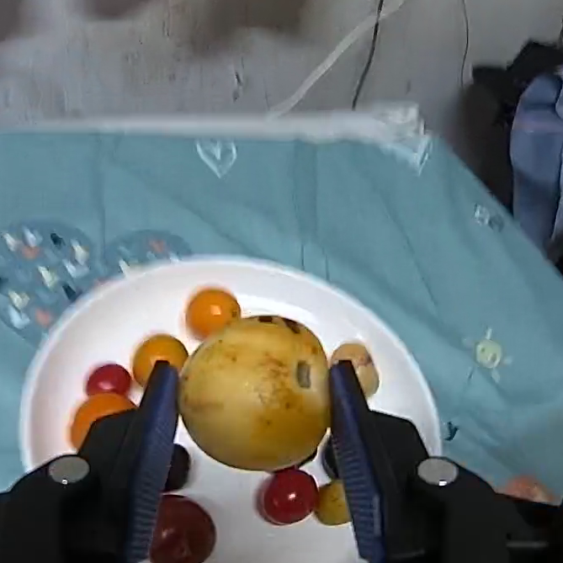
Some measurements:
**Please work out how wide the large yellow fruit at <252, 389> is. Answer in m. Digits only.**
0.034

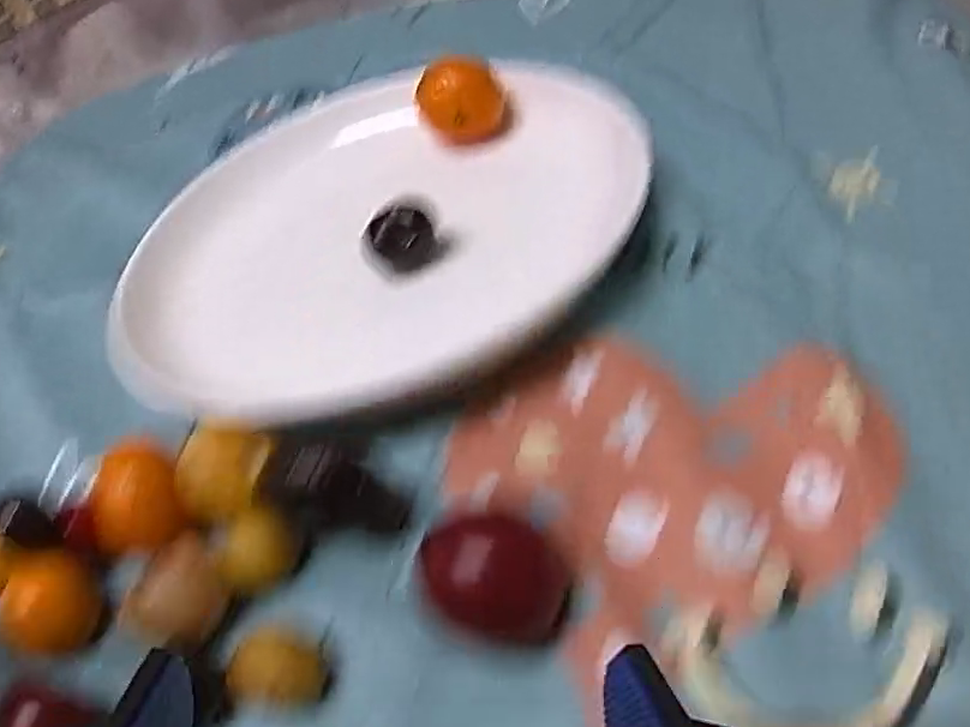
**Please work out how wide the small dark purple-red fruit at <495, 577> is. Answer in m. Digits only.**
0.042

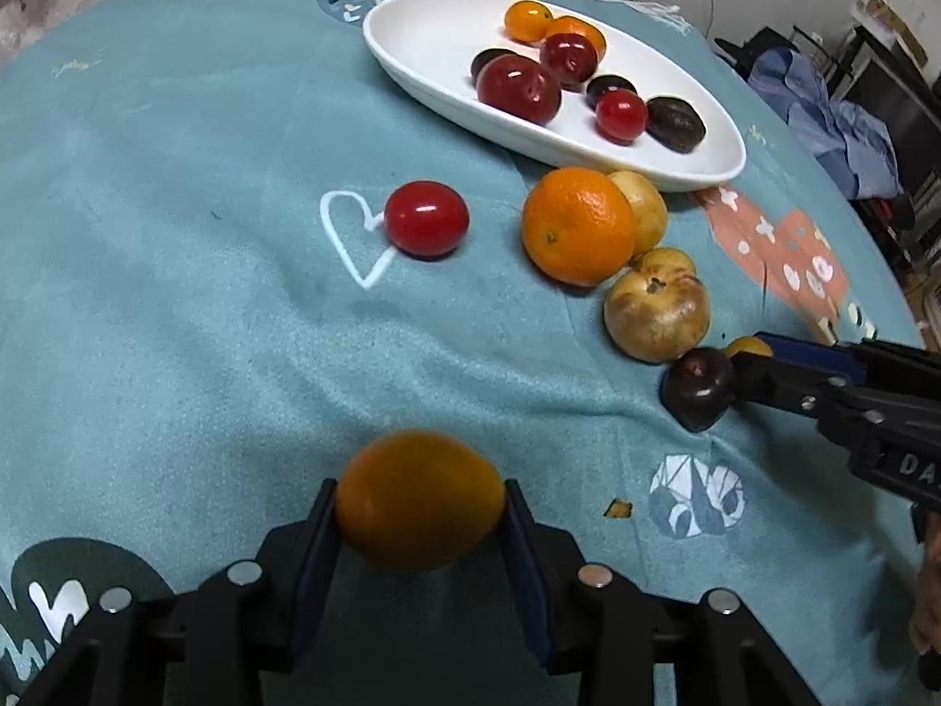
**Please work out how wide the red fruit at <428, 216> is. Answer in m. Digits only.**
0.030

